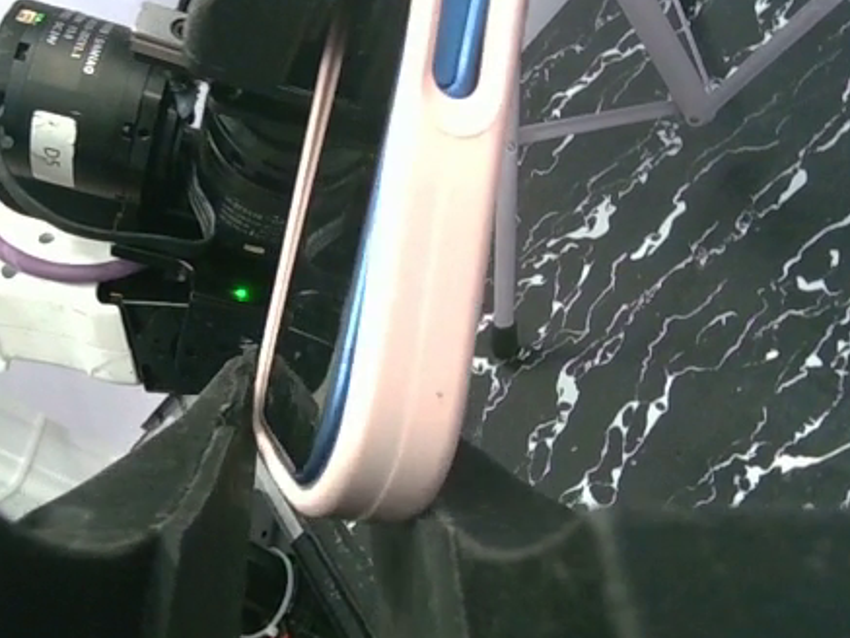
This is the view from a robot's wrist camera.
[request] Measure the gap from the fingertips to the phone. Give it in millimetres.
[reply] 73 mm.
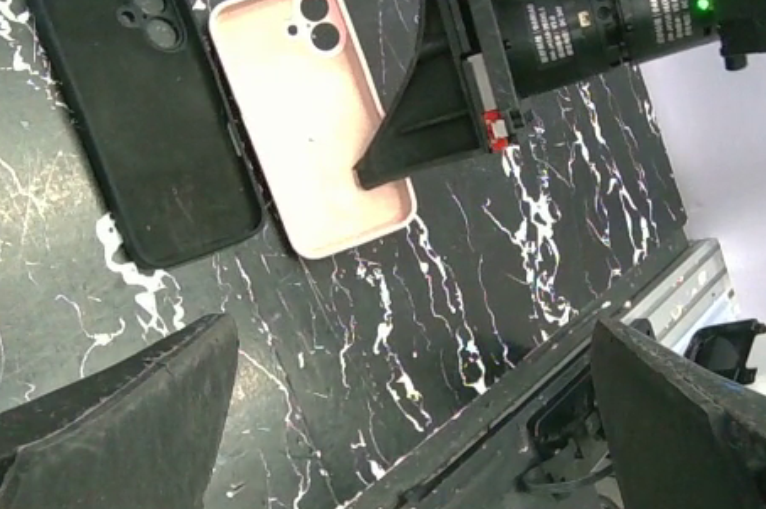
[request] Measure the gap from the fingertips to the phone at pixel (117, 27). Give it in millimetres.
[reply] 270 mm.
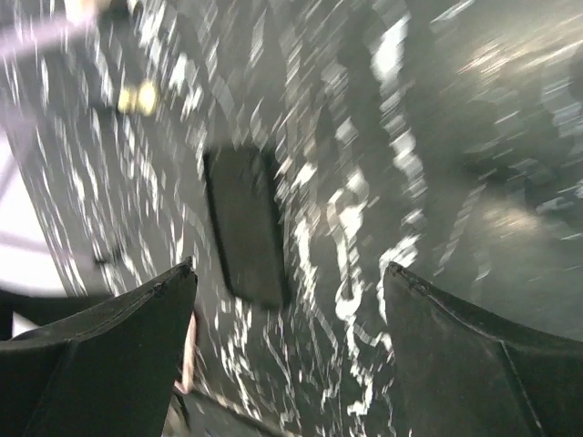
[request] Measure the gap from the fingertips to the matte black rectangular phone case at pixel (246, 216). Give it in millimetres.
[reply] 171 mm.
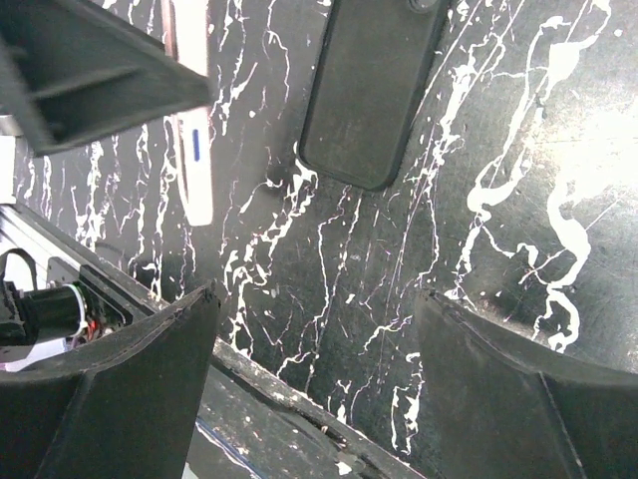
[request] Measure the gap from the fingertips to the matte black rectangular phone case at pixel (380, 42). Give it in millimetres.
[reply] 175 mm.
